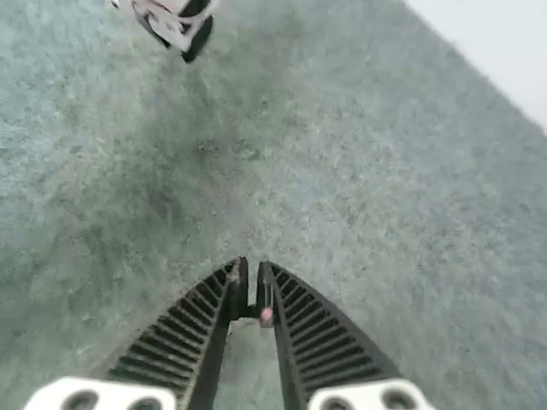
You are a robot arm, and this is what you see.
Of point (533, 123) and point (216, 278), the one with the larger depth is point (533, 123).
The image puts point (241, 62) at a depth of 14 in.
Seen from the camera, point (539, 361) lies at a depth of 12 in.
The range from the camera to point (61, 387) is 3 in.
